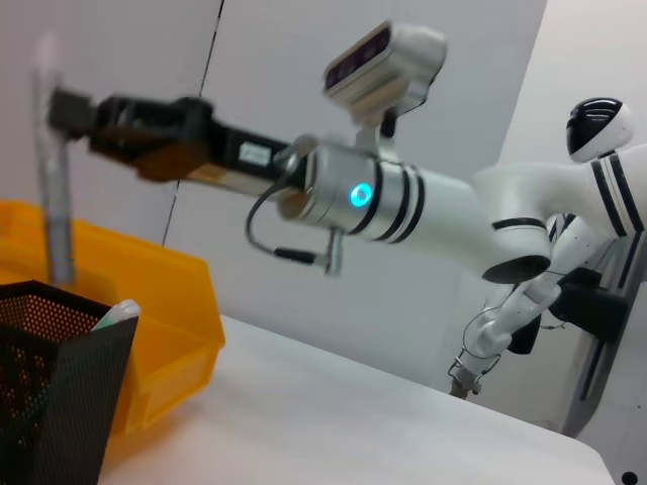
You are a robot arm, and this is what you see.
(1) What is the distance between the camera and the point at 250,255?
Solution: 32.6 inches.
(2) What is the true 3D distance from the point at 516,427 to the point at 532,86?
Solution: 74.2 inches.
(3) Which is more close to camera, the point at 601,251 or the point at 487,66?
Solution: The point at 487,66.
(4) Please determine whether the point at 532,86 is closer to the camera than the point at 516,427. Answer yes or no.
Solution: No.
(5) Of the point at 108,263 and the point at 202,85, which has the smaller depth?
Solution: The point at 108,263.
